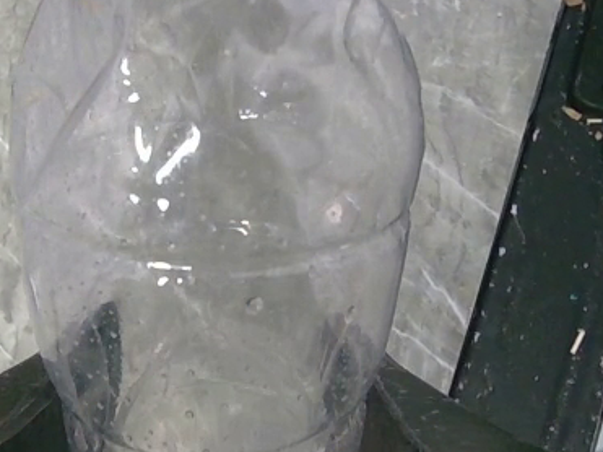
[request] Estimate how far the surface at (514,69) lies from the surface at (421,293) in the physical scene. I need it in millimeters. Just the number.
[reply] 119
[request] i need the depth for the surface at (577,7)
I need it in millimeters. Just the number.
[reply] 324
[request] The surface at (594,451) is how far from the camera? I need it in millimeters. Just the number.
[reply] 278
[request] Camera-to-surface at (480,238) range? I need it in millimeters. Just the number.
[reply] 302
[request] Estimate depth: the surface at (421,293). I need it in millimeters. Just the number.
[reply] 298
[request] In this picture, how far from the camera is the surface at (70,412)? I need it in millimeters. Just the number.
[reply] 94
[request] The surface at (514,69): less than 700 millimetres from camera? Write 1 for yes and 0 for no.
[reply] 1
